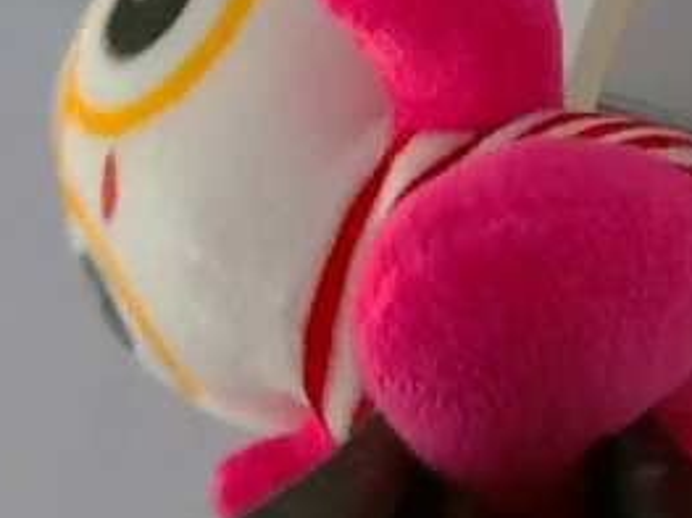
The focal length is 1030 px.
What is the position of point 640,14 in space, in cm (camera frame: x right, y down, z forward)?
(23.1, -19.3, 78.3)

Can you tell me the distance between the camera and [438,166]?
14.9 cm

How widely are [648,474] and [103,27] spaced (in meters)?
0.134

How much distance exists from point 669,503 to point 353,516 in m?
0.028

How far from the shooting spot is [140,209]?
0.565ft

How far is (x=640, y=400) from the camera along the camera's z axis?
4.59 inches

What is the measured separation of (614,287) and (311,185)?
58mm

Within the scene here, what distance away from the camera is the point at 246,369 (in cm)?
16.5

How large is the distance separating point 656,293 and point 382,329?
0.104ft

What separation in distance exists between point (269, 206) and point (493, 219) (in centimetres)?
5.2

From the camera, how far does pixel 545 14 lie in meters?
0.150

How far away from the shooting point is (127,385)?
2.770 ft

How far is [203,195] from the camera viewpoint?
0.543 ft

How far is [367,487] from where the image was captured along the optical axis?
0.323 ft

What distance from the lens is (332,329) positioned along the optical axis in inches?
6.06

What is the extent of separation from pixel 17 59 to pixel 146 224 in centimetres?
79.8

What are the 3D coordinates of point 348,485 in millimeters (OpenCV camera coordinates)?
(1, 21, 99)

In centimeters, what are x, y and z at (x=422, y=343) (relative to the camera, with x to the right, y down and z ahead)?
(0.9, 1.0, 11.8)
